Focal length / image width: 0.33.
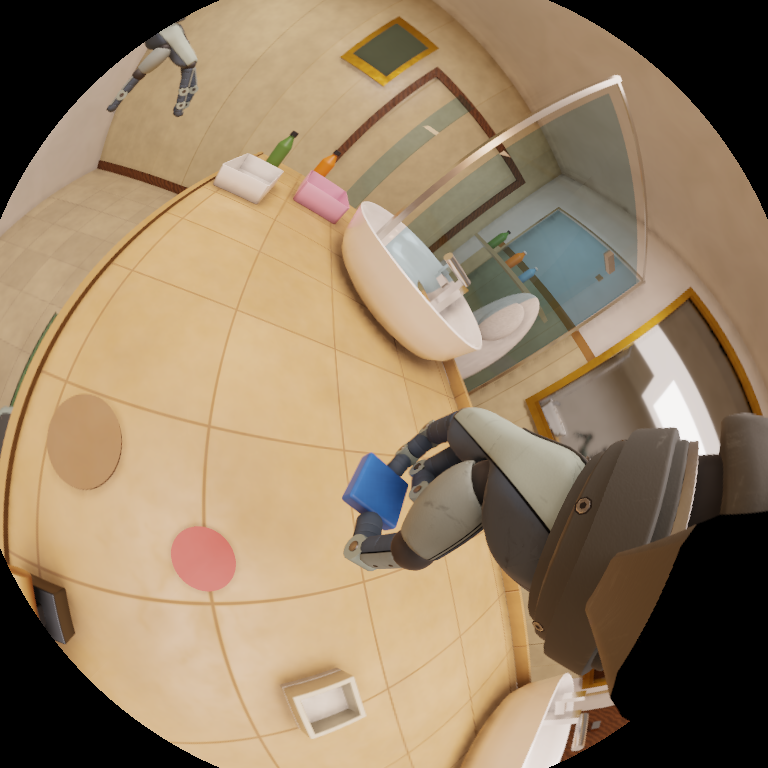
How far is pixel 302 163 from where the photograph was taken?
1448 mm

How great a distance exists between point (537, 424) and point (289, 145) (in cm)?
206.3

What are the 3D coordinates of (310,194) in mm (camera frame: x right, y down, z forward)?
(-260, -670, 688)

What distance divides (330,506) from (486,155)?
9.110ft

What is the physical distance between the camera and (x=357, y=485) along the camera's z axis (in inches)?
4.76

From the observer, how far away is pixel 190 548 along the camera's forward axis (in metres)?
0.156

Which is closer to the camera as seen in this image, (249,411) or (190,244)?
(249,411)

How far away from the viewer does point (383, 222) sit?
90.2 cm

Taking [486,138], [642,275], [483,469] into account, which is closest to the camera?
[483,469]

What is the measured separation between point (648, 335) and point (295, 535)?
2.032 m

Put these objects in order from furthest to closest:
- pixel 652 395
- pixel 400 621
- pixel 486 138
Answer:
pixel 486 138, pixel 652 395, pixel 400 621

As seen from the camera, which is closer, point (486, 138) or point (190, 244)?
point (190, 244)

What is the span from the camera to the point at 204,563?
0.516 feet

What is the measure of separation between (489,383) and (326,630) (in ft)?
6.035

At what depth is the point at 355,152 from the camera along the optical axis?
57.21 inches

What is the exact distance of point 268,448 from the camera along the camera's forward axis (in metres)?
0.285

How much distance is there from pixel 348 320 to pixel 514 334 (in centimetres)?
92.9

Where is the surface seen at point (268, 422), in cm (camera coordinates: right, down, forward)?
(-15.1, 5.0, 30.3)

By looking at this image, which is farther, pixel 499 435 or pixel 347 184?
pixel 347 184

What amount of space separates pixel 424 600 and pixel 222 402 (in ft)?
1.419

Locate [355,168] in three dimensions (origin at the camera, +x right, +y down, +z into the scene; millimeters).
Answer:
(-243, -1837, 1585)

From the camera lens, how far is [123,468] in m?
0.143

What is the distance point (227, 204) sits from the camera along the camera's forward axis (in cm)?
43.4
